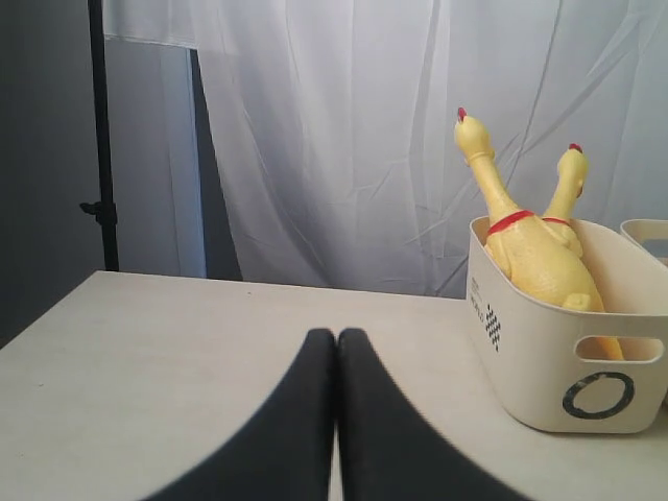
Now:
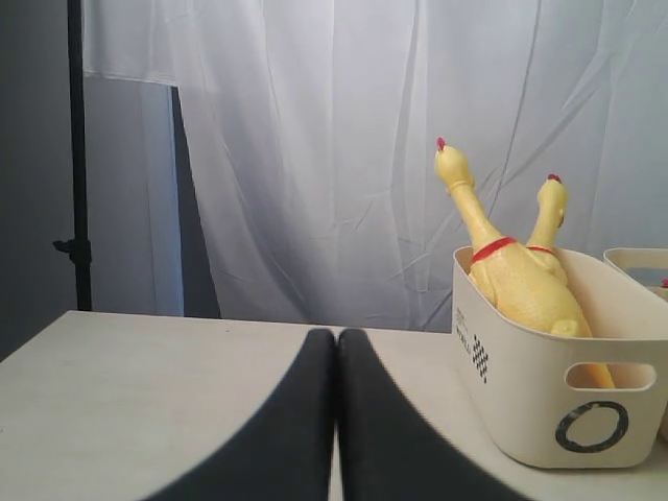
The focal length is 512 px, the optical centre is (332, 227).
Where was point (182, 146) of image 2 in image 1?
[201, 110]
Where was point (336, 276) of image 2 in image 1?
[353, 241]
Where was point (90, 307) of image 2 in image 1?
[117, 267]
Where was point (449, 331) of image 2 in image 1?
[463, 297]
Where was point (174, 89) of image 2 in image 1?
[194, 51]
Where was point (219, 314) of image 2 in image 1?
[241, 276]
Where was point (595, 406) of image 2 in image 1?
[602, 376]
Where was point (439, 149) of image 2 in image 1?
[460, 120]
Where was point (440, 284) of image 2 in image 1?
[456, 250]
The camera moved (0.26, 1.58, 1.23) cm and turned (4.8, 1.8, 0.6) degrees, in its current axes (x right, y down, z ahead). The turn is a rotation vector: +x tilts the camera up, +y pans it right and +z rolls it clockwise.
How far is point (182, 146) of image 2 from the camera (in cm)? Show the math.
In image 1: (201, 110)
Lens distortion: small
Without the rotation = (201, 110) rotated by (-4.8, -1.8, -0.6) degrees = (185, 155)
Parallax in y = 155 - 146 = 9 px, too small to triangulate
Depth by eye ≈ 97.6 cm
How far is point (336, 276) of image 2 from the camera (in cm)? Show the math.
In image 1: (353, 241)
Lens distortion: small
Without the rotation = (353, 241) rotated by (-4.8, -1.8, -0.6) degrees = (337, 284)
Parallax in y = 284 - 276 = 8 px, too small to triangulate
Depth by eye ≈ 90.7 cm
